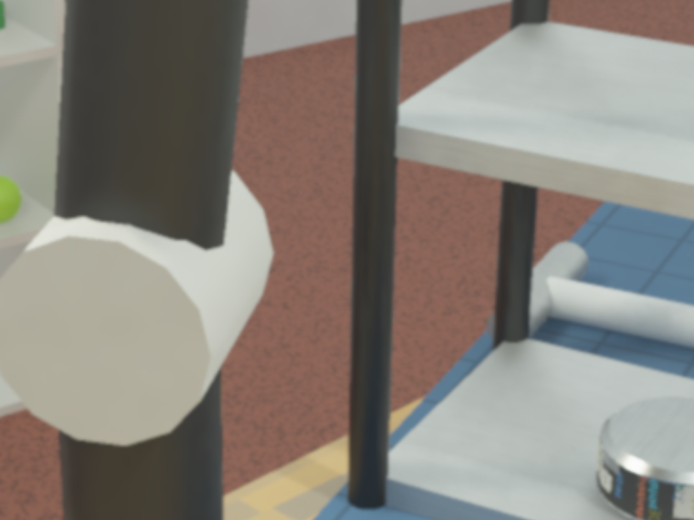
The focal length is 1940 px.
Q: So which is further, the point at <640, 384> or the point at <439, 331>?
A: The point at <439, 331>, by depth.
Q: Compute the norm of the vector from the point at <265, 349> to the point at <439, 331>. Measure in centimetres.
A: It's about 25.1 cm.
Q: Depth comparison between the point at <610, 318> and the point at <41, 436>: which is farther?
A: The point at <41, 436> is further away.
Q: Now determine: the point at <373, 374> or the point at <265, 349>, which is farther from the camera?
A: The point at <265, 349> is the farther one.
Q: Quick check: how far is the point at <41, 436> from the point at <373, 374> (centimetres)?
A: Estimated: 154.4 cm.
